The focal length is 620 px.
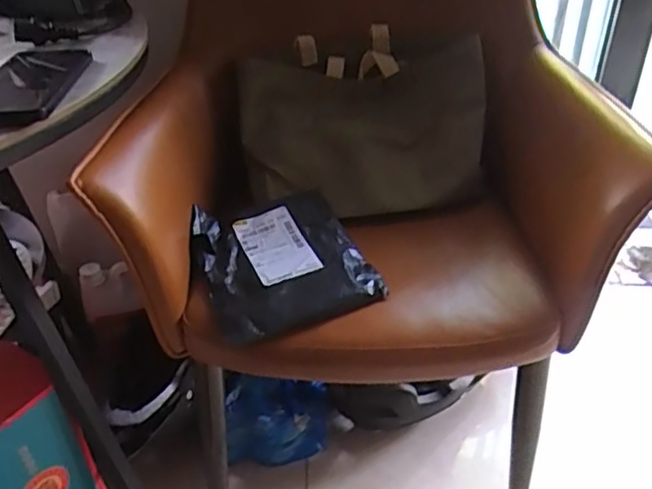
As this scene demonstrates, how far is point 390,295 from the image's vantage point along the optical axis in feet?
2.34

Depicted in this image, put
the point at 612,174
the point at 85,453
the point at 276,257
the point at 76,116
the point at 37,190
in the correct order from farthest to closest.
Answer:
the point at 37,190 > the point at 85,453 > the point at 276,257 > the point at 612,174 > the point at 76,116

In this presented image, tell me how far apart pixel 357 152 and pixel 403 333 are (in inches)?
12.07

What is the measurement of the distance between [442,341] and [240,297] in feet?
0.76

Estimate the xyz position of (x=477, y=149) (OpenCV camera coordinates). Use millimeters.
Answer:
(205, -129, 843)

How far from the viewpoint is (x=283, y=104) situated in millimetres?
848

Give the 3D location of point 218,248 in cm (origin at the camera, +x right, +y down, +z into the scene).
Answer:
(-13.3, 0.5, 76.3)

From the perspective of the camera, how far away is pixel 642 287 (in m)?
1.31

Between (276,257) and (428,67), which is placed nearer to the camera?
(276,257)

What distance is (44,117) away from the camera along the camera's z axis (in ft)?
1.65

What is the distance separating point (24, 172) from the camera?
100.9cm

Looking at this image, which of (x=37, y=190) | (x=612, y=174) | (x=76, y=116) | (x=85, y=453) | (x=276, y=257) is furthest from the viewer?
(x=37, y=190)

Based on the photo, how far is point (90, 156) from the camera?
2.063 feet

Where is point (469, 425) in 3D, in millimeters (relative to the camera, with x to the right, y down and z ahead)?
(245, 310, 1061)

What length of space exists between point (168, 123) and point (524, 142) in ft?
1.50

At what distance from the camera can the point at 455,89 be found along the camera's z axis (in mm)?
854

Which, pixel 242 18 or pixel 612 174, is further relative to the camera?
pixel 242 18

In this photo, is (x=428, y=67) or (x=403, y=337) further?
(x=428, y=67)

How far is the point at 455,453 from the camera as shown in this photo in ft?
3.38

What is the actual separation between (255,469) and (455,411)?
0.35 metres

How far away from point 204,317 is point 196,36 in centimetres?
37.8

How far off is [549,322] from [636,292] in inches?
29.39

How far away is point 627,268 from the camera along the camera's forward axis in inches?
53.75
